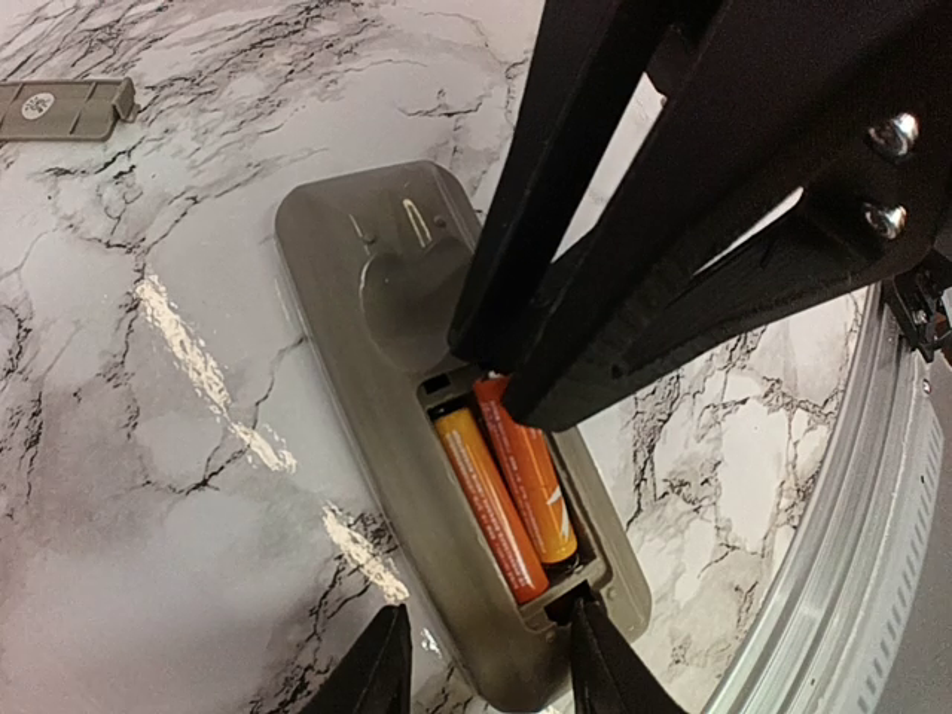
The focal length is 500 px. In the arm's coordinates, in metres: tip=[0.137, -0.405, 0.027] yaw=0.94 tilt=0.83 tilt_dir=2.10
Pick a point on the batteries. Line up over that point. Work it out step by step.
Batteries: pixel (506, 491)
Where the gripper would land: (490, 628)
Offset right in the picture ~ 0.004 m
Offset up in the picture ~ 0.029 m
Picture right, in the arm's axes = (cos(yaw), sin(yaw)) = (cos(0.94), sin(0.94)) = (0.590, 0.808)
Picture up, in the arm's axes = (-sin(yaw), cos(yaw)) = (-0.808, 0.590)
Move = offset right * picture right + offset up * picture up = 0.004 * (0.590, 0.808) + 0.029 * (-0.808, 0.590) = (-0.021, 0.020) m
Goal = tip + move = (0.137, -0.405) + (-0.021, 0.020) = (0.116, -0.385) m
Distance to move = sqrt((-0.021)**2 + 0.020**2) = 0.029 m
Lined up before moving (within 0.02 m)? 0.029 >= 0.02, so no
